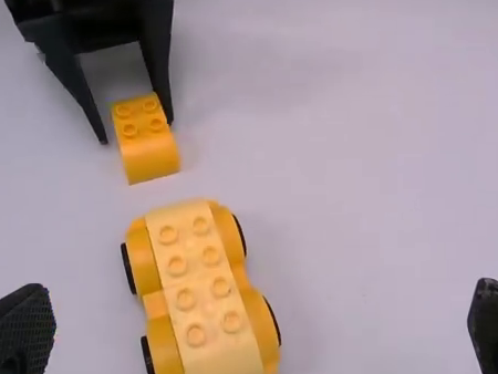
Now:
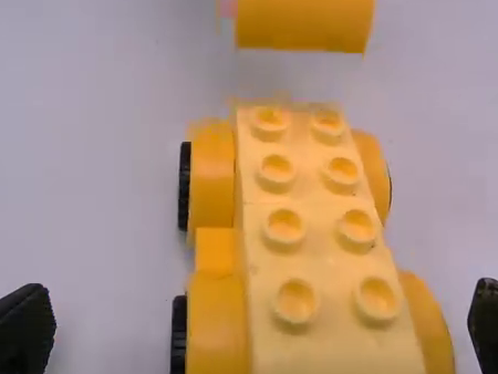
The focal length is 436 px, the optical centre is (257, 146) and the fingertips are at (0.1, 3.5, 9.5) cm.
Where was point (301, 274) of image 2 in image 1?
[196, 320]
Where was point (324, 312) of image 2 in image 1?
[210, 334]
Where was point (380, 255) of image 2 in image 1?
[233, 295]
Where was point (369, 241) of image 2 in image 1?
[226, 292]
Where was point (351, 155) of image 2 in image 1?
[214, 241]
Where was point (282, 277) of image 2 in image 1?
[188, 323]
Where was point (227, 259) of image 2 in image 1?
[162, 311]
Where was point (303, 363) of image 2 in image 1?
[204, 360]
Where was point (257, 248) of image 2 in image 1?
[174, 311]
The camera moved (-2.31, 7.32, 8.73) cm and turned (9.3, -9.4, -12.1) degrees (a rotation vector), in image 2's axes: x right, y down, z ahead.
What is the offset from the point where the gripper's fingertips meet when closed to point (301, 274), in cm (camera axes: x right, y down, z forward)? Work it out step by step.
Same point in image 1: (196, 320)
Lens distortion: small
Corrected for the turn = (196, 320) rotated by (-9.3, 9.4, 12.1) degrees = (221, 394)
Shift in y = 394 - 274 = 120 px
Pixels from centre = 394 - 146 = 248 px
Depth = (focal length × move down - pixels from centre × move ahead) / shift = (436 × 7.32 - 248 × 8.73) / 120 = (3191.52 - 2165.04) / 120 = 1026.48 / 120 = 8.6 cm
Right of the camera = (x - centre x) × depth / focal length = (301 - 257) × 8.6 / 436 = 0.9 cm
Down from the camera = (y - centre y) × depth / focal length = (274 - 146) × 8.6 / 436 = 2.5 cm
Offset = (right, down, depth) - fingertips = (0.9, 2.5, 8.6) - (0.1, 3.5, 9.5) = (0.8, -1.0, -0.9) cm
Between the fingers? maybe
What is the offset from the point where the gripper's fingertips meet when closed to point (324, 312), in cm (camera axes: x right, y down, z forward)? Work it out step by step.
Same point in image 1: (210, 334)
Lens distortion: small
Corrected for the turn = (210, 334) rotated by (-9.3, 9.4, 12.1) degrees = (231, 414)
Shift in y = 414 - 312 = 102 px
Pixels from centre = 414 - 146 = 268 px
Depth = (focal length × move down - pixels from centre × move ahead) / shift = (436 × 7.32 - 268 × 8.73) / 102 = (3191.52 - 2339.64) / 102 = 851.88 / 102 = 8.4 cm
Right of the camera = (x - centre x) × depth / focal length = (324 - 257) × 8.4 / 436 = 1.3 cm
Down from the camera = (y - centre y) × depth / focal length = (312 - 146) × 8.4 / 436 = 3.2 cm
Offset = (right, down, depth) - fingertips = (1.3, 3.2, 8.4) - (0.1, 3.5, 9.5) = (1.2, -0.3, -1.1) cm
Between the fingers? yes
